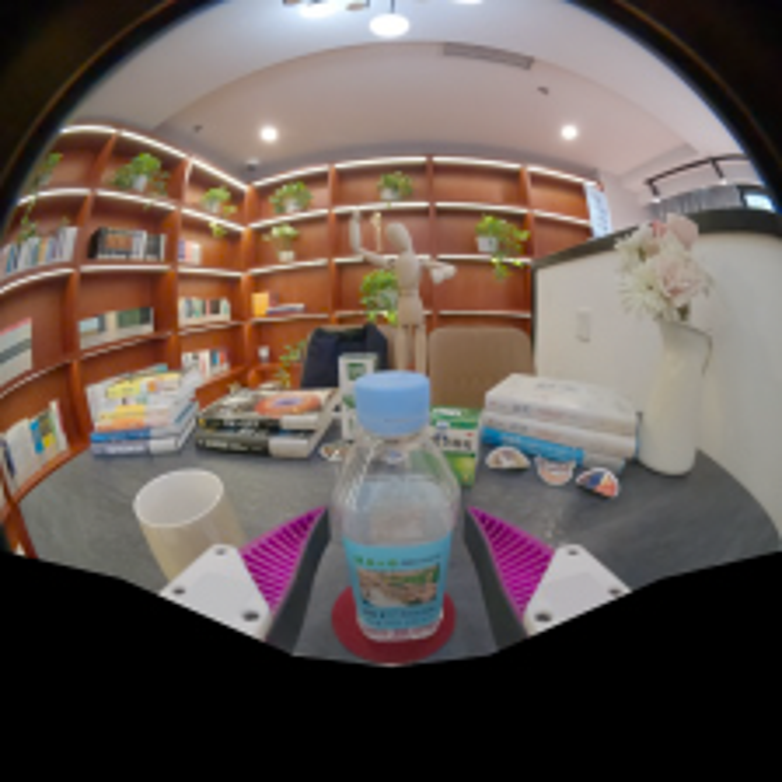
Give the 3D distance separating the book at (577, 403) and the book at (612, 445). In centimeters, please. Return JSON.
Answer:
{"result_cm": 8.3}
